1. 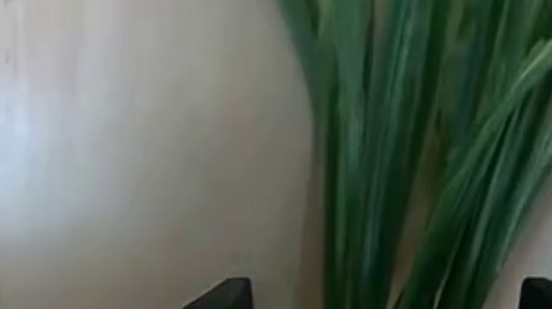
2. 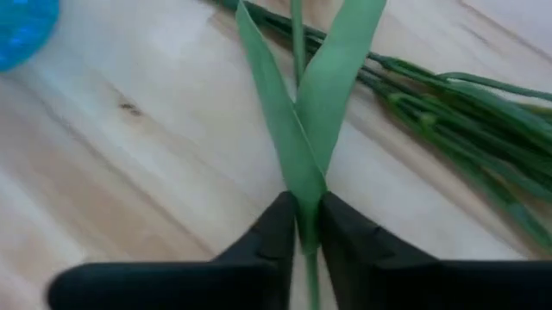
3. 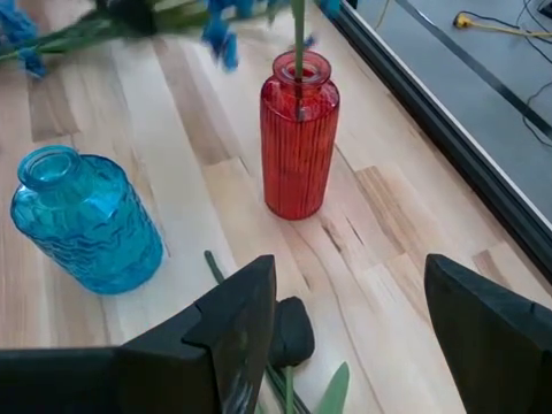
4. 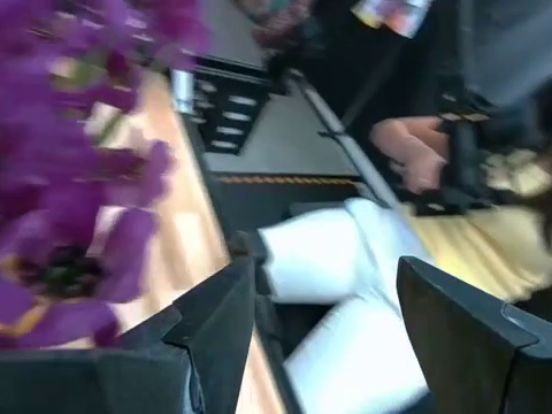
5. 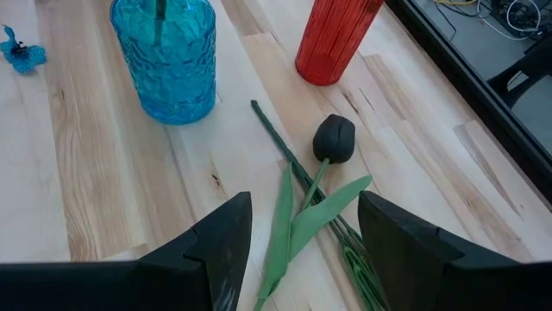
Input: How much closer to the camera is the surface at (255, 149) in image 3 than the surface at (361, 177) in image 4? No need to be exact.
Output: 1821mm.
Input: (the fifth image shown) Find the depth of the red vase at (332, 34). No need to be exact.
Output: 240mm.
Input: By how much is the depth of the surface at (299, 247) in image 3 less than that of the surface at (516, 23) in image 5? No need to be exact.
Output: 2044mm.
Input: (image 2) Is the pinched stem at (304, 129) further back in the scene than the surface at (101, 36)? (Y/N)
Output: N.
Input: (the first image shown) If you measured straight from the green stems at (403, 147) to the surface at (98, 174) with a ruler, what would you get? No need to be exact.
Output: 57mm.
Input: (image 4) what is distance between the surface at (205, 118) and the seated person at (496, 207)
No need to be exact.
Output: 573mm.
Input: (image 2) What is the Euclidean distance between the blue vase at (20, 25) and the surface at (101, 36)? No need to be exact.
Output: 29mm.
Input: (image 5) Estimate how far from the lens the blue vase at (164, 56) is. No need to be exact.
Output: 169mm.
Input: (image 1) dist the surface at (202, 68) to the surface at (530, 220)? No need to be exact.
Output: 77mm.
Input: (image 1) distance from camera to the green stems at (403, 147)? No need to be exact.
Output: 113mm.
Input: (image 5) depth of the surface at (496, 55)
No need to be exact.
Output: 2101mm.
